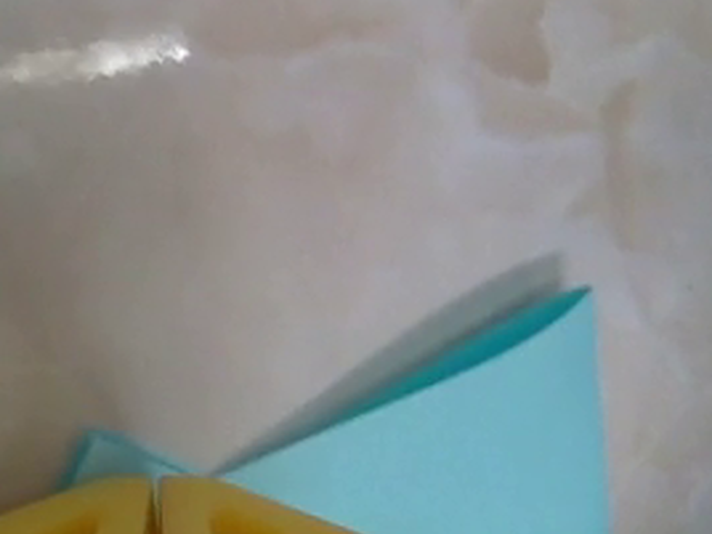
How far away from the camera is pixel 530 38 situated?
0.123 metres

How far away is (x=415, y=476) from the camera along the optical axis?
12.0 cm

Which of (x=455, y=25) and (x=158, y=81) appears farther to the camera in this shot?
(x=455, y=25)

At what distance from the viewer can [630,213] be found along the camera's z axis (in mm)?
143

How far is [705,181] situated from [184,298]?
0.088 meters

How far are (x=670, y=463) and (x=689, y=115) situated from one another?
0.049 m

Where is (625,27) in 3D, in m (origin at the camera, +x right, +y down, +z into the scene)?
(0.033, -0.030, 0.136)

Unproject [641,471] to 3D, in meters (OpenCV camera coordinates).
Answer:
(0.038, 0.027, 0.156)

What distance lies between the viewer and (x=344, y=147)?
4.16 inches

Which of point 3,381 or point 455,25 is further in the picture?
point 455,25

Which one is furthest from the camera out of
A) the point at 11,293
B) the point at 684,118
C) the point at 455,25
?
the point at 684,118

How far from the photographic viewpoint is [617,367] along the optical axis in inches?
5.79

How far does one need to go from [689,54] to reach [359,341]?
0.215 feet

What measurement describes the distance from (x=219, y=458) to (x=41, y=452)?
20mm

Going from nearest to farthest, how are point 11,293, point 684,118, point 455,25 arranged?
point 11,293 < point 455,25 < point 684,118

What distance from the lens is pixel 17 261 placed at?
8.3cm

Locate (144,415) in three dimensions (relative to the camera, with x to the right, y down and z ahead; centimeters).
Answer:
(-1.9, 1.3, 9.5)

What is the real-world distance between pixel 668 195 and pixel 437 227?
0.147ft

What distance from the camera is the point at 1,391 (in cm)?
8.4

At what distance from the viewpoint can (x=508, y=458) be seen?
13.0cm

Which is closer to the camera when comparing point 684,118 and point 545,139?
point 545,139

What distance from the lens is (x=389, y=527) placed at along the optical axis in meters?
0.119
